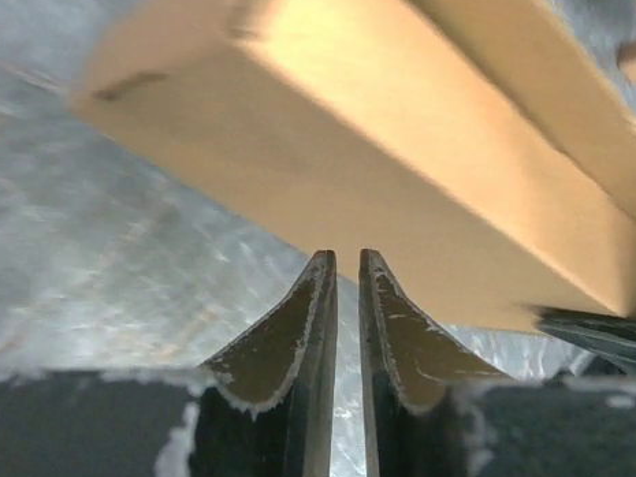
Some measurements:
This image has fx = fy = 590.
Prompt: Is 30 mm more than the distance from the fingertips to the cardboard at pixel column 278, row 79?
Response: Nope

